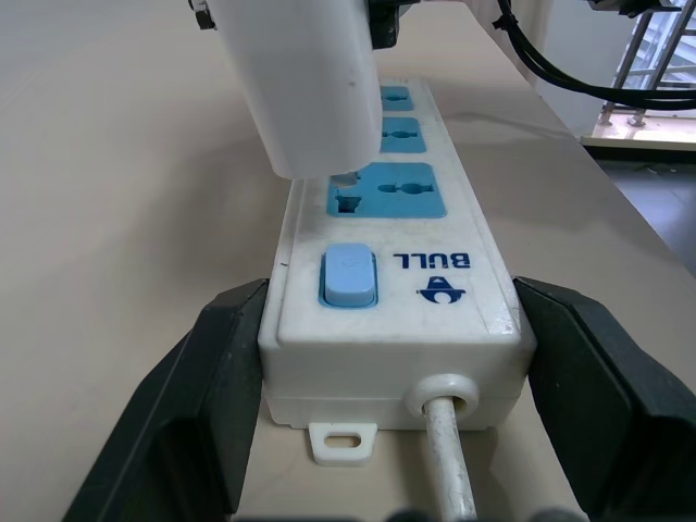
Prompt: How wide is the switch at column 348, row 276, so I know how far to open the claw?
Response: 1.2 cm

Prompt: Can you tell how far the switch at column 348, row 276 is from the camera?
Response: 9.3 cm

